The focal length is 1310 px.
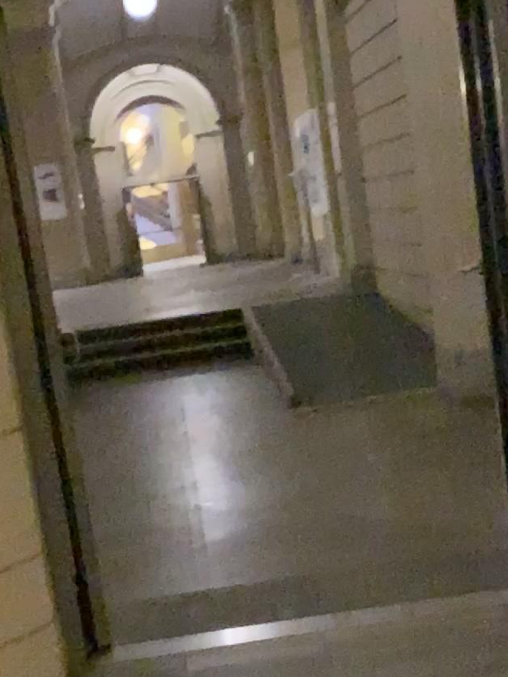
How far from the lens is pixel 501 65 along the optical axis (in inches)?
172

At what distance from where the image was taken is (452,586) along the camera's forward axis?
14.7 feet

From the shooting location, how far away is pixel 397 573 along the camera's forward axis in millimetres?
4680

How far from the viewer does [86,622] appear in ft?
14.2

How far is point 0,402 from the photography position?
3888 mm
